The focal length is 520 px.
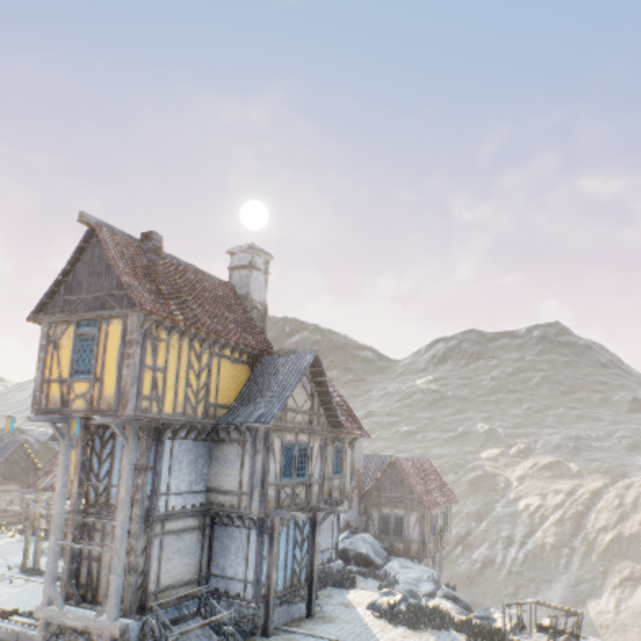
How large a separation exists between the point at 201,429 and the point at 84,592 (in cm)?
635

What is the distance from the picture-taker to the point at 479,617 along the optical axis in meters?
18.1

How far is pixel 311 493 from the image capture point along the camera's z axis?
1966 centimetres

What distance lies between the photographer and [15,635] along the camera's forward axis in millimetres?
16540

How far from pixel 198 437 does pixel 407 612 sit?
10239 millimetres

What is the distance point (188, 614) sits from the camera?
1525 centimetres

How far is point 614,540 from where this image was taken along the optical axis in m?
49.2

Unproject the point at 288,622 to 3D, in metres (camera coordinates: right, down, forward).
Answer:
(-1.16, 11.04, 17.91)

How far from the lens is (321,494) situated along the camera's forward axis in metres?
20.2

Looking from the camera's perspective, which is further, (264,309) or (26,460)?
(26,460)

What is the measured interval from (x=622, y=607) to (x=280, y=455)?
40832mm

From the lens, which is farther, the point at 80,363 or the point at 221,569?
the point at 221,569

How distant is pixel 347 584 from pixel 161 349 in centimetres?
1415

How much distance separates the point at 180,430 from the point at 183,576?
16.2ft

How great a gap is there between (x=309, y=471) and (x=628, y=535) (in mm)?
47060

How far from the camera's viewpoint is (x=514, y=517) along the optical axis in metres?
57.7

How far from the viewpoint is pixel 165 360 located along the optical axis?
16473 millimetres

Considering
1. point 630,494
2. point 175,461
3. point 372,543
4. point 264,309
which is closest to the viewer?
point 175,461

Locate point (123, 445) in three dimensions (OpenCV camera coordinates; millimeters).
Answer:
(-6382, 4232, 17310)

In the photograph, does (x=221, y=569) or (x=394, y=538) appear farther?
(x=394, y=538)

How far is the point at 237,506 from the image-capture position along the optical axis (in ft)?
57.1

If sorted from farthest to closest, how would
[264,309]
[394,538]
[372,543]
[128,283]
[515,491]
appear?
[515,491] > [394,538] > [372,543] > [264,309] > [128,283]

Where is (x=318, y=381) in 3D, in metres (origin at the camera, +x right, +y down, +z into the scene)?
(-0.05, 2.55, 20.41)
